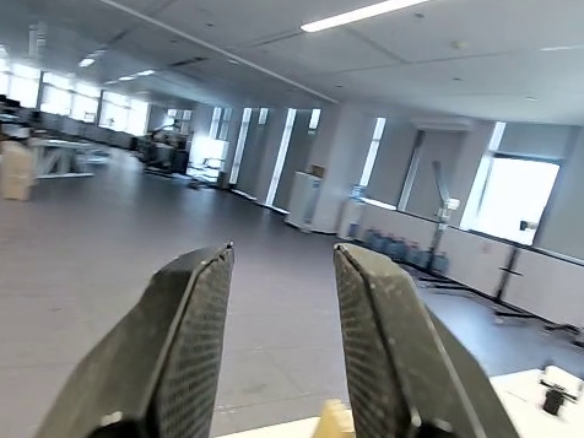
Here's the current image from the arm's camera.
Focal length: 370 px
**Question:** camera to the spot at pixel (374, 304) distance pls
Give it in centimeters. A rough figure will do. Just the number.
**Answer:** 7

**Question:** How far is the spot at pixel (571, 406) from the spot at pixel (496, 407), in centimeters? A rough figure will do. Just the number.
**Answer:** 119

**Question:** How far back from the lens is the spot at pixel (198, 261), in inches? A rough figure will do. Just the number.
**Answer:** 3

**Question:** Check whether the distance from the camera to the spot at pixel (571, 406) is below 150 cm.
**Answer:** yes

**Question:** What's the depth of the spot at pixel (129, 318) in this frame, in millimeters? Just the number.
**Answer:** 67

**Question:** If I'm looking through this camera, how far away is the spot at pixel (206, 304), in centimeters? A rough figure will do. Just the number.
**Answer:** 7

